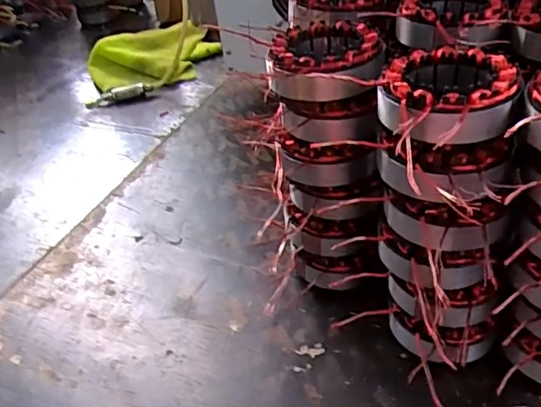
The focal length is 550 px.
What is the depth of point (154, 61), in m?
0.912
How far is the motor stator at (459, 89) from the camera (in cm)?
34.9
